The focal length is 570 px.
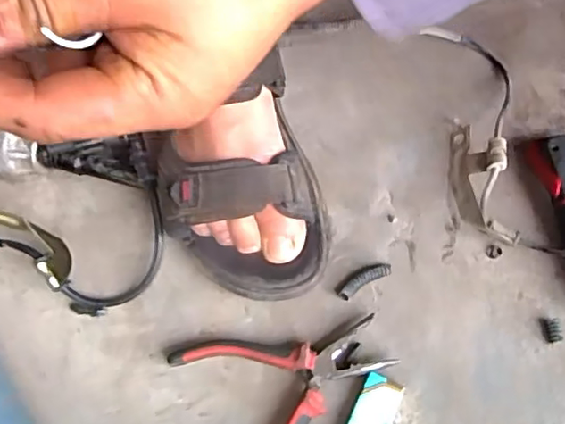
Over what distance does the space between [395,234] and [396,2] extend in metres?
0.25

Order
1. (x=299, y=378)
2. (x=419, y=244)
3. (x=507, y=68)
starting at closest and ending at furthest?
(x=299, y=378), (x=419, y=244), (x=507, y=68)

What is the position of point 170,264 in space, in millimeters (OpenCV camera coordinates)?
(-82, 41, 445)

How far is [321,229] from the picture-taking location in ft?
1.39

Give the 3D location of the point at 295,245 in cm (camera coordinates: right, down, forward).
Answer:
(1.1, 2.5, 41.3)

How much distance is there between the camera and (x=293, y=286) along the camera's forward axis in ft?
1.33

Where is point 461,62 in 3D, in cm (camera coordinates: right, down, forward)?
(16.2, -13.3, 51.0)

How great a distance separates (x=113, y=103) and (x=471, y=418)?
30.5cm

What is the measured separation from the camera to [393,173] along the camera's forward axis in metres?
0.47

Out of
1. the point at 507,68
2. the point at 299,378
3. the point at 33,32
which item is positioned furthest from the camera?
the point at 507,68

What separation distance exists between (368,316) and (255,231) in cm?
10.0

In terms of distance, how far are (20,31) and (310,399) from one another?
0.27 meters

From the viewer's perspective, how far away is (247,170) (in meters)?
0.40

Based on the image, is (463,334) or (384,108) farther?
(384,108)

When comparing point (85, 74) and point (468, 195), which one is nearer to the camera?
point (85, 74)

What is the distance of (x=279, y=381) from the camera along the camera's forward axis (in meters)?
0.40

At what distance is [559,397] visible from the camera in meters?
0.37

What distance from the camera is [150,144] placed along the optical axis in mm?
440

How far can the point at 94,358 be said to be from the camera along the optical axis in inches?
16.44

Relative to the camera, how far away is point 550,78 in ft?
1.61

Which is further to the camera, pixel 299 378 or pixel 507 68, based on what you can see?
pixel 507 68

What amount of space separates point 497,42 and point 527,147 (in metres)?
0.12

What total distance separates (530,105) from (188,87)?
14.45 inches
